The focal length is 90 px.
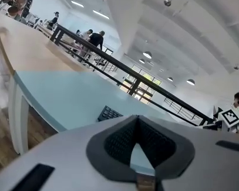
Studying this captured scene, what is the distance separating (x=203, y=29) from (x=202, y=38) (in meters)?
0.544

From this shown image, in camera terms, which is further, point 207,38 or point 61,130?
point 207,38

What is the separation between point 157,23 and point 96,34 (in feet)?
9.183

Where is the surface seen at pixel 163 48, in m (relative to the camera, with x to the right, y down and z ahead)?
(2.594, -2.755, 4.302)

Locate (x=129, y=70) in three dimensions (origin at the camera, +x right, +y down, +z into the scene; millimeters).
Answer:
(130, -315, 1087)

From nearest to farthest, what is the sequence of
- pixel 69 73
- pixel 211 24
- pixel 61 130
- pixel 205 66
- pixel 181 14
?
pixel 61 130 → pixel 69 73 → pixel 211 24 → pixel 181 14 → pixel 205 66

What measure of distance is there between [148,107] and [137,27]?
16.229ft

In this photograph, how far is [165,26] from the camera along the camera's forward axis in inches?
105.47

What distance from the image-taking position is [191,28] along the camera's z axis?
1.973 meters

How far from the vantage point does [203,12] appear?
3.499 ft

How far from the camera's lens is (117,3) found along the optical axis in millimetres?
1605

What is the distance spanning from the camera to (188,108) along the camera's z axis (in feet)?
3.776

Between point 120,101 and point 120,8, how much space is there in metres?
2.875

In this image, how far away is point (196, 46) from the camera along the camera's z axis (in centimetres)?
255.1

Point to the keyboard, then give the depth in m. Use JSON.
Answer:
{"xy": [108, 113], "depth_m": 0.392}

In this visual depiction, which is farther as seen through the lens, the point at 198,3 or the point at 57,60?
the point at 198,3

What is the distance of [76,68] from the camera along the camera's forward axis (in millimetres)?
742

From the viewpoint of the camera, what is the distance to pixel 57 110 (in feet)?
0.908
